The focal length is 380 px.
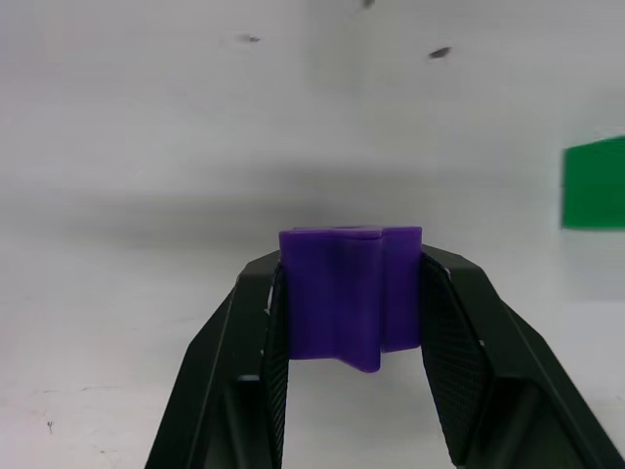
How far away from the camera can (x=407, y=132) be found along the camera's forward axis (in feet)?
0.419

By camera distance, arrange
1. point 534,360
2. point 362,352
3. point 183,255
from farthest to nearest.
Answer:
point 183,255 > point 362,352 > point 534,360

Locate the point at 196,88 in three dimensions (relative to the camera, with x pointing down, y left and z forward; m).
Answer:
(-0.044, 0.036, 0.117)

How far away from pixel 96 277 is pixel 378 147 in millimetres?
96

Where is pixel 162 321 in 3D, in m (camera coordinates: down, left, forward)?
(0.027, 0.045, 0.115)

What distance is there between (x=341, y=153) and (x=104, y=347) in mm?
93

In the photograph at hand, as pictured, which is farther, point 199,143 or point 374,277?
point 199,143

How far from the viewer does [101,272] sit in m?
0.112

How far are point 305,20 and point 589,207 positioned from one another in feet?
0.386

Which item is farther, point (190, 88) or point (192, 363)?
point (190, 88)

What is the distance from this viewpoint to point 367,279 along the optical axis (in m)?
0.080

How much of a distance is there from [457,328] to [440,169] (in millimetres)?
75

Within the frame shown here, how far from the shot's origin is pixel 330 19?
0.405ft

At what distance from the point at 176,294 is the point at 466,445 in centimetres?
8.6

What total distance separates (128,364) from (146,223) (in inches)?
1.69

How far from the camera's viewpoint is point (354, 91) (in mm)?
125

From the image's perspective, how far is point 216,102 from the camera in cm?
11.8

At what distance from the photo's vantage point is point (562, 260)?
13.9 centimetres

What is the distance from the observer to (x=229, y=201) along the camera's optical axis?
11.8cm

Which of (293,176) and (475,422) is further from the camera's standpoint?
(293,176)

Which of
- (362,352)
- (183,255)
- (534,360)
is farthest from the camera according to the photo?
(183,255)

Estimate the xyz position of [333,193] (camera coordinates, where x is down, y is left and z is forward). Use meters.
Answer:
(-0.012, -0.007, 0.123)

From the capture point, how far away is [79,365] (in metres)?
0.112
